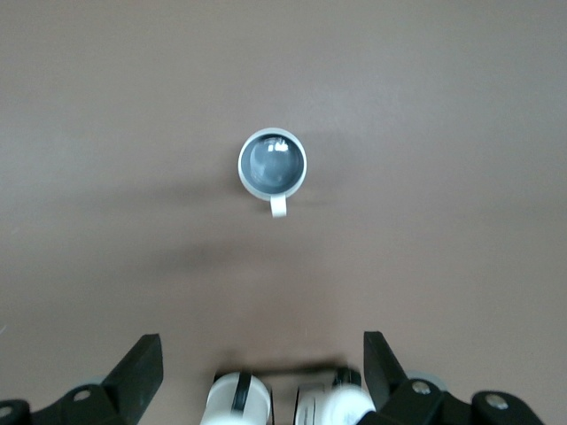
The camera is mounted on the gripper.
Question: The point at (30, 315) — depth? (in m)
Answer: The point at (30, 315) appears at a camera distance of 0.559 meters.

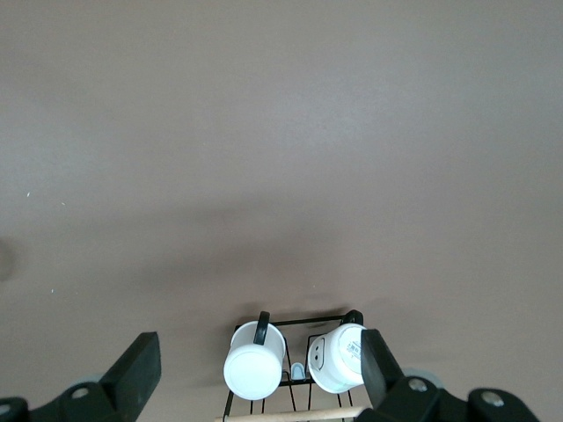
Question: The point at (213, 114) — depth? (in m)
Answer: The point at (213, 114) appears at a camera distance of 0.586 meters.

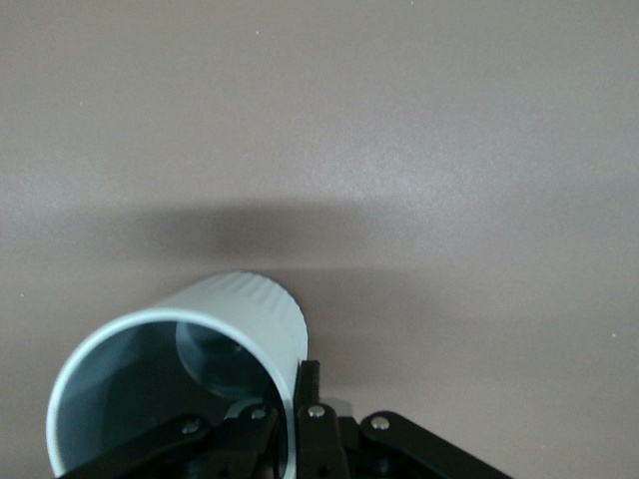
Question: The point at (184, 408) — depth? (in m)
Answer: The point at (184, 408) appears at a camera distance of 0.188 meters.

